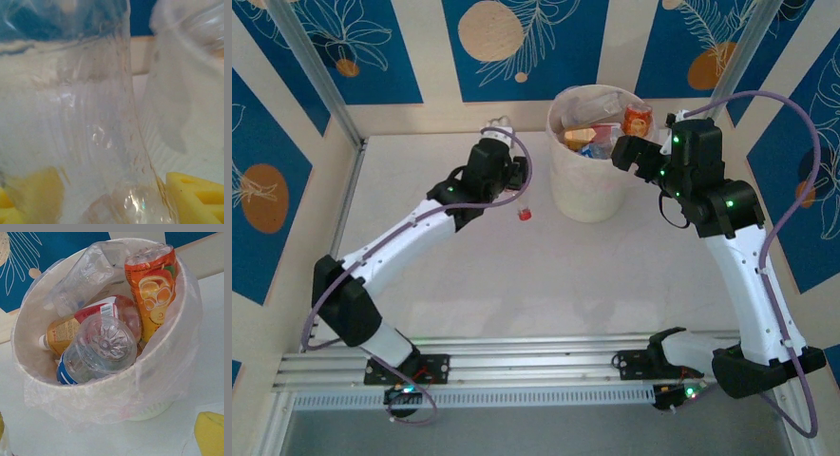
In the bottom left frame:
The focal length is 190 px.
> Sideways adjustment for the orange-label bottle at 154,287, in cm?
right: 6.9 centimeters
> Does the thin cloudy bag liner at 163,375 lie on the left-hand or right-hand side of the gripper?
right
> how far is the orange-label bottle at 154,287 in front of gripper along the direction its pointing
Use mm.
181 millimeters
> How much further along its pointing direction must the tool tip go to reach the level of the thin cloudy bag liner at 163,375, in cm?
11.0 centimeters
